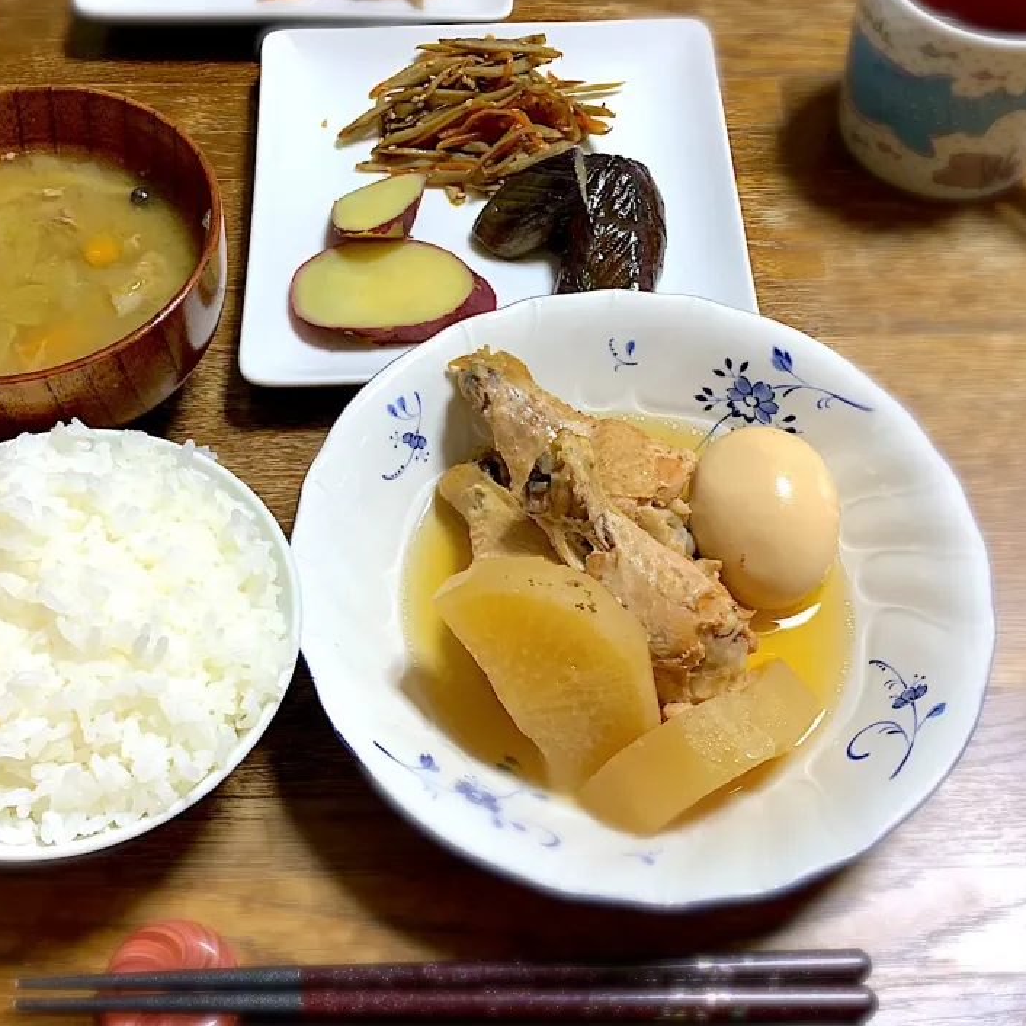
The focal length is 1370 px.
the wooden lacquer soup bowl at <6, 137> vs the square white plate at <327, 172>, which is further away
(a) the wooden lacquer soup bowl
(b) the square white plate
=> (b)
Looking at this photo, what's the depth of the wooden chopstick at <494, 974>?
(a) 88 mm
(b) 618 mm
(c) 323 mm
(d) 168 mm
=> (c)
Give the true size of the wooden chopstick at <494, 974> along its longest axis.
(a) 919 mm
(b) 429 mm
(c) 200 mm
(d) 94 mm
=> (c)
In this picture, how far from the camera is the white rice bowl at <51, 641>?
(a) 521 mm
(b) 336 mm
=> (b)
